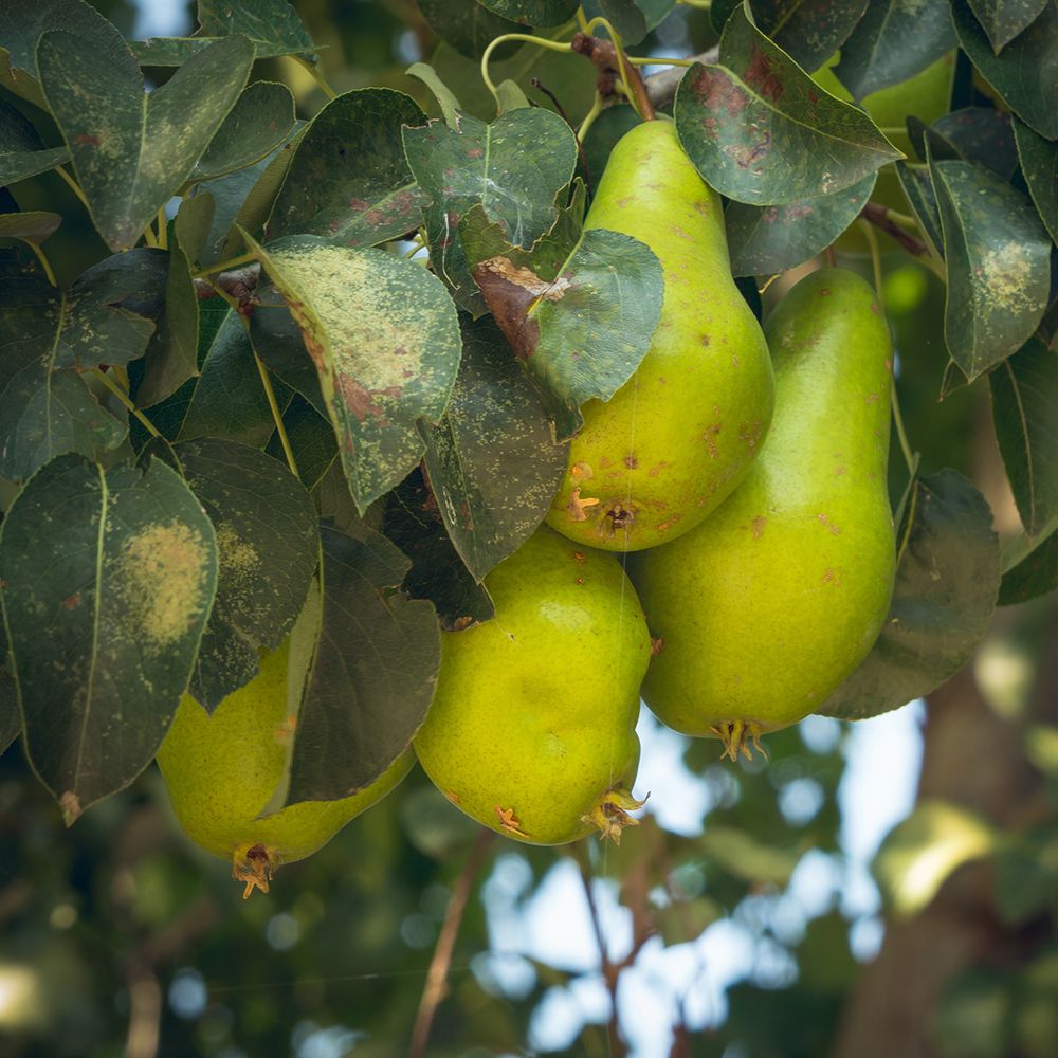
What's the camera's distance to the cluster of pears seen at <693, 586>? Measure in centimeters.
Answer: Approx. 52.6 centimeters.
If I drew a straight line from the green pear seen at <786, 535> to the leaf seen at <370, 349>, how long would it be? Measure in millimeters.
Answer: Approx. 133 millimeters.
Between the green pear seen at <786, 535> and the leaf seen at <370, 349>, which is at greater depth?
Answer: The green pear.
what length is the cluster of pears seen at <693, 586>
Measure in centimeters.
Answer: Approx. 20.6 centimeters.
